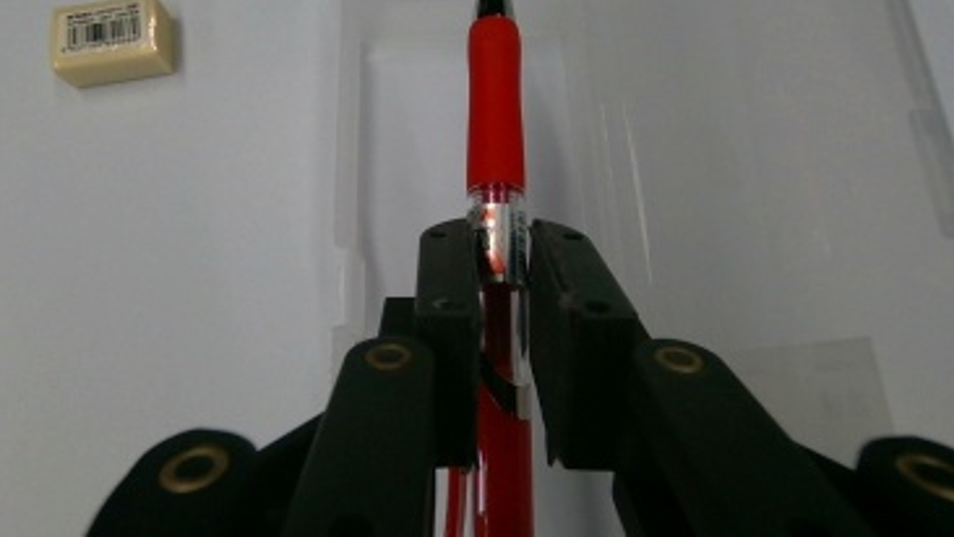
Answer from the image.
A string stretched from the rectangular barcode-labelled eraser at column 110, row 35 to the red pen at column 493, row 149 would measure 0.143 m.
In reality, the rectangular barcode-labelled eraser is 0.025 m wide.
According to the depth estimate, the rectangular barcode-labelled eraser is 0.173 m from the camera.
